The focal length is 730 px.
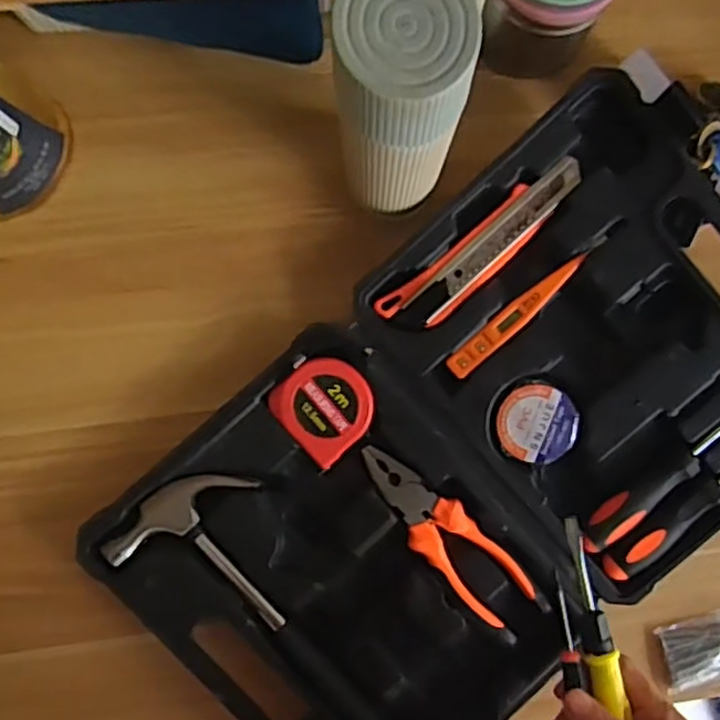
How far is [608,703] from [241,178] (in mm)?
389

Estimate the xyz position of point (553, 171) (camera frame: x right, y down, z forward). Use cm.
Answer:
(12.1, -11.4, 45.9)

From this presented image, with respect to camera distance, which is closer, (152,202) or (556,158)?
(556,158)

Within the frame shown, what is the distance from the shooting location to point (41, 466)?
1.616 feet

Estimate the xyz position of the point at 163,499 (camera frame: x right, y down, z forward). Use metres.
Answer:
(-0.120, 0.088, 0.462)

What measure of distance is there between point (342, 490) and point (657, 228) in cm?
25.5

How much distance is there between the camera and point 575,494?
1.526 ft

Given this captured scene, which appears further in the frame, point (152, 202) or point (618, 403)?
point (152, 202)

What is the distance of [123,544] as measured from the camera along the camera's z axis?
18.14 inches

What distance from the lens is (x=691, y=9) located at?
525 mm

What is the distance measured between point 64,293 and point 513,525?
12.77 inches

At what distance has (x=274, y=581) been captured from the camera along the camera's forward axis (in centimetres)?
46.3

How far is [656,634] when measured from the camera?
0.48 meters

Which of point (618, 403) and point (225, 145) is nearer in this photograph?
point (618, 403)

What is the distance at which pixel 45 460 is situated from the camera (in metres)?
0.49

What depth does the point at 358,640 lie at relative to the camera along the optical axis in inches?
18.11

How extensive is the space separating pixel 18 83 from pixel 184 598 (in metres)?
0.32

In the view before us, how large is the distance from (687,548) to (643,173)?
239mm

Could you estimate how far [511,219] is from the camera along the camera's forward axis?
463 millimetres

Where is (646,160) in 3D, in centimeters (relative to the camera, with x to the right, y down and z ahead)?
(17.5, -11.9, 44.5)

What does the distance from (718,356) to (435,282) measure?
0.608 ft
